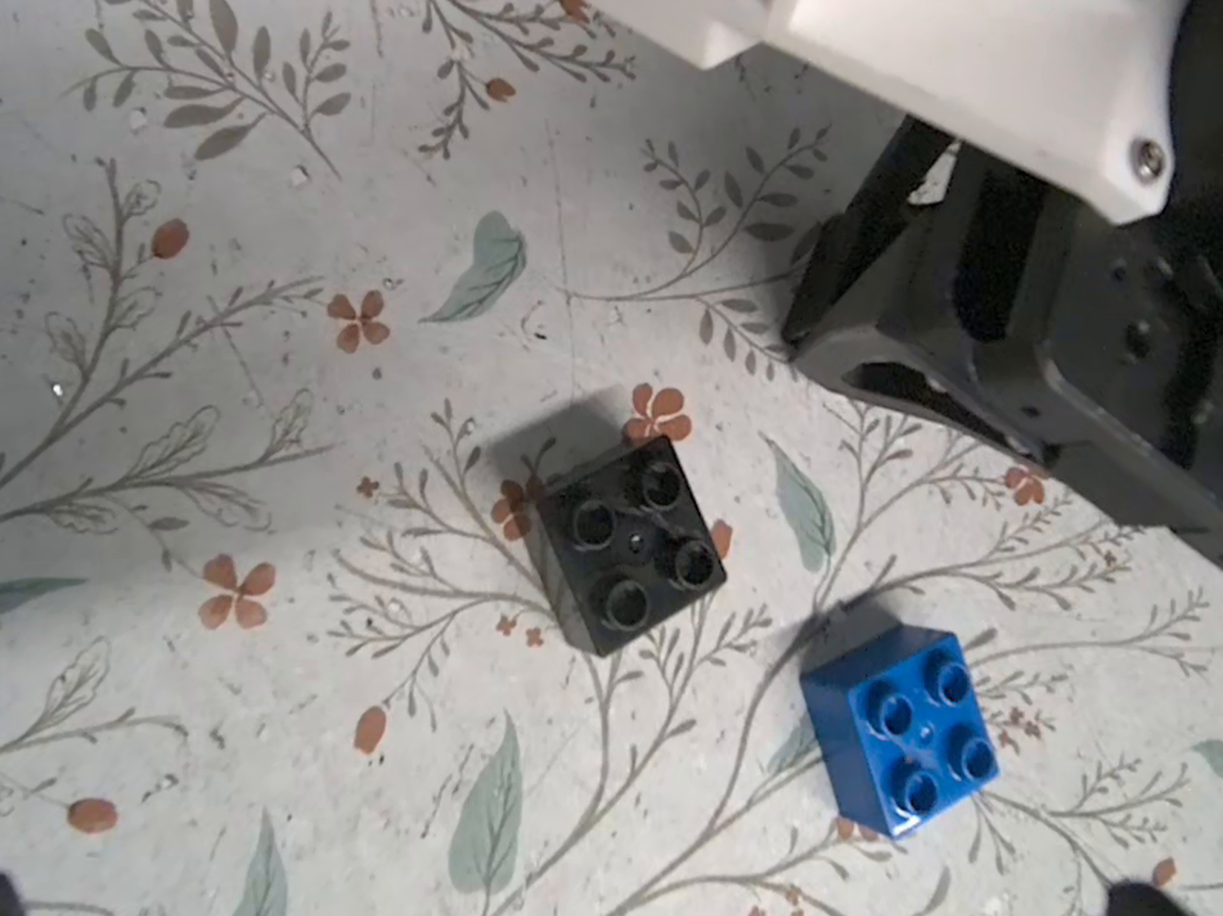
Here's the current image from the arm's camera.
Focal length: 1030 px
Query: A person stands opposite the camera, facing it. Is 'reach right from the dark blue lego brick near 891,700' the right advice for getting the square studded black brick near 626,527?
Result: yes
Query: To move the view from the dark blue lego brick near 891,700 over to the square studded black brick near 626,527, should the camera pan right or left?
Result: left
